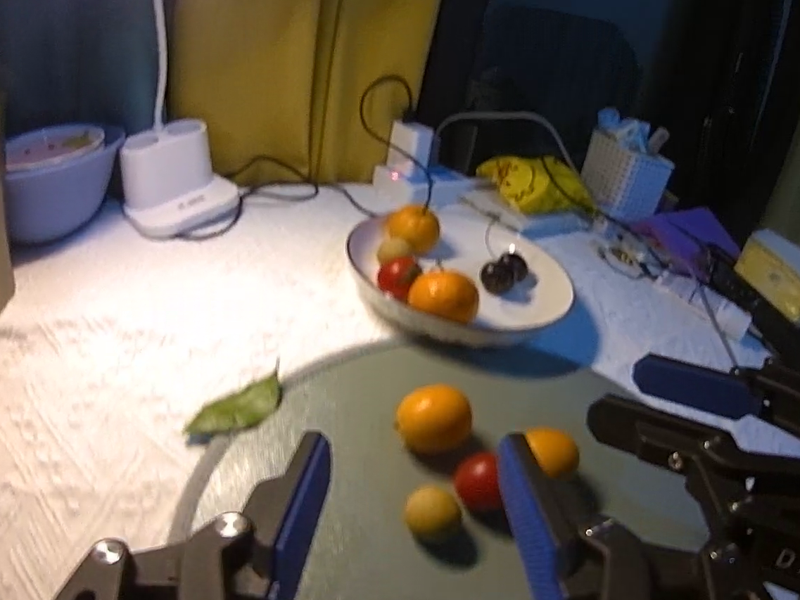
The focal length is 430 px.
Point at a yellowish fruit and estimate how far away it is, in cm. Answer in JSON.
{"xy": [435, 415], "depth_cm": 19.5}
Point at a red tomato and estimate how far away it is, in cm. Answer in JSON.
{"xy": [478, 478], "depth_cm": 17.8}
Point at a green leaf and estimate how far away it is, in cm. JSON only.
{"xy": [247, 409], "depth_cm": 20.6}
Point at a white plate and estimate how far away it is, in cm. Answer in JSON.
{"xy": [540, 300], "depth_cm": 33.0}
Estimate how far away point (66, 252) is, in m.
0.27
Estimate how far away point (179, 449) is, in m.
0.18
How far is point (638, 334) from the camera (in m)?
0.34
